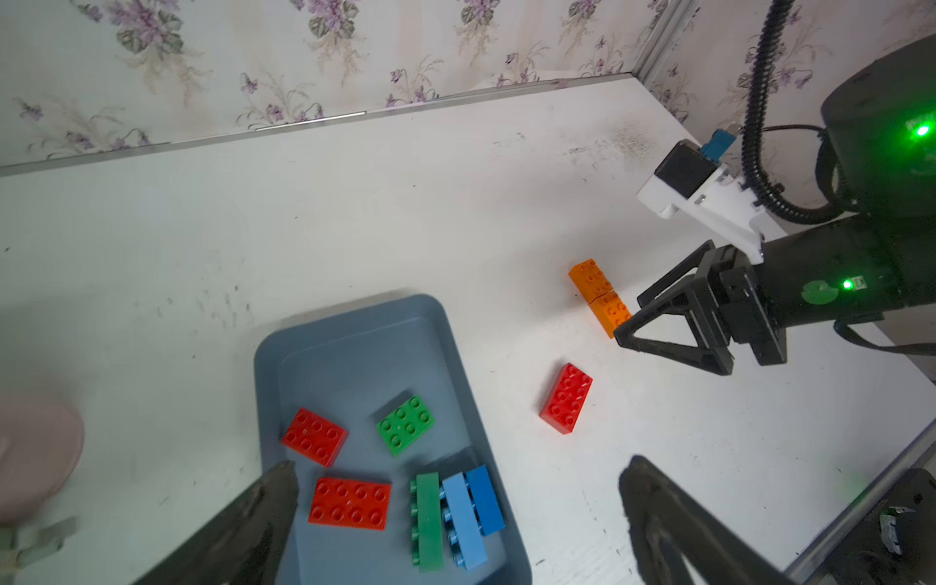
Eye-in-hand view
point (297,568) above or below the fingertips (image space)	below
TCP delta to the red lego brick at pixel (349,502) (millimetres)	left 95, down 187, forward 107
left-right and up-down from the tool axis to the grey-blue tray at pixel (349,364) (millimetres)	left 121, down 138
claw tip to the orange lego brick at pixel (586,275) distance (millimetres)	378
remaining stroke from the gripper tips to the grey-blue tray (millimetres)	215
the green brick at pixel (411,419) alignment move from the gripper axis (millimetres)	left 49, down 158
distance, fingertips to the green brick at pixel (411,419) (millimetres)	233
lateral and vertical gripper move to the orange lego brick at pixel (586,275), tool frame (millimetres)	right 163, down 92
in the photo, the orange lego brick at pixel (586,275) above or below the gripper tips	above
